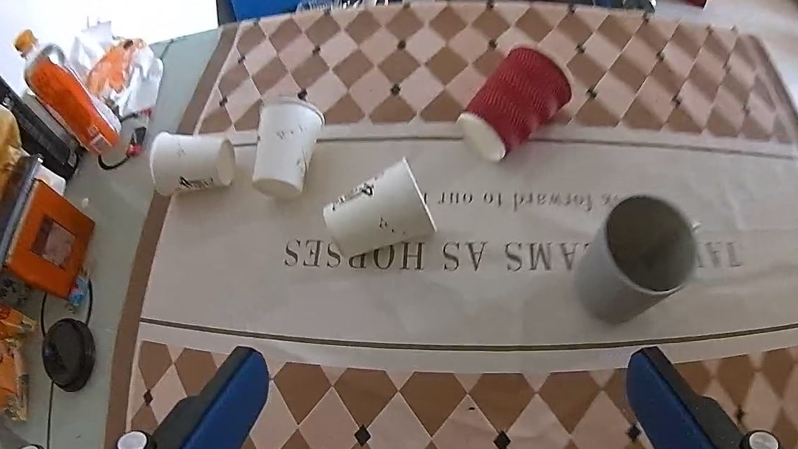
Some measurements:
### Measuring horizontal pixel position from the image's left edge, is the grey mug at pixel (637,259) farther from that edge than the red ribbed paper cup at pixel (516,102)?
yes

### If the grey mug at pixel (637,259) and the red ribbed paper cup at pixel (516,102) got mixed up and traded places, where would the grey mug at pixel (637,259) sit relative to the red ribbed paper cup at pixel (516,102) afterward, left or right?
left

